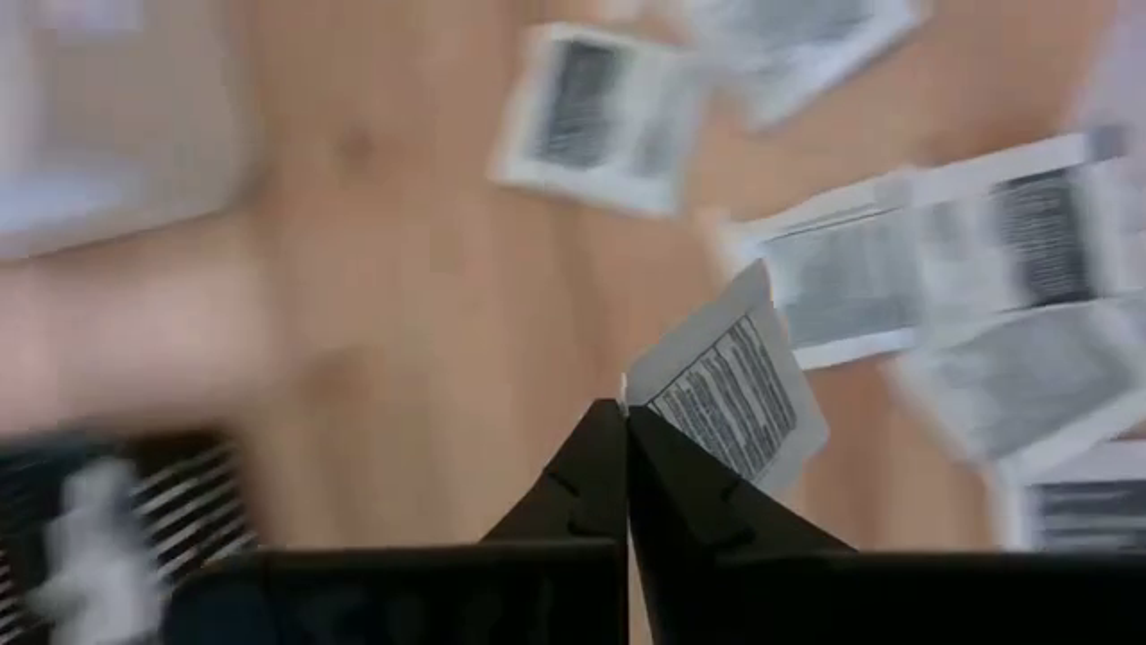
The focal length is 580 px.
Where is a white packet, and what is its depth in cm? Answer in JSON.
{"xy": [606, 104], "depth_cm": 17.6}
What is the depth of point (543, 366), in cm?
19.1
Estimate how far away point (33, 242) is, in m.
0.195
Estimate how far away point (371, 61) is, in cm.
19.3
